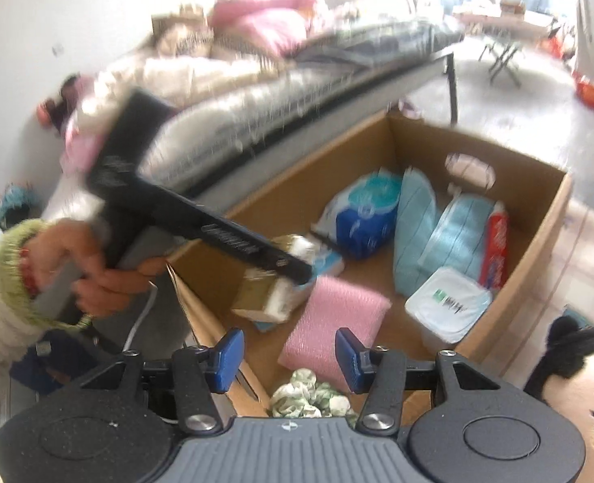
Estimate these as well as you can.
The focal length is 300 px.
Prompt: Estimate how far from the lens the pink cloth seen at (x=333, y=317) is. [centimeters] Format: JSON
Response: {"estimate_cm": 29}

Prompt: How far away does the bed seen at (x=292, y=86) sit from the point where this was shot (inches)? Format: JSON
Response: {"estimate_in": 26}

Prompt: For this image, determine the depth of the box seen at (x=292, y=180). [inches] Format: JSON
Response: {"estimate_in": 14}

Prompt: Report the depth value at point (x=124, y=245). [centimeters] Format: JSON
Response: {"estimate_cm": 18}

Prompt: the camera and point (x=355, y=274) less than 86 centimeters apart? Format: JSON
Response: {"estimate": true}

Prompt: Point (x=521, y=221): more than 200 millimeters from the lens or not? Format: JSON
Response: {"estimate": true}

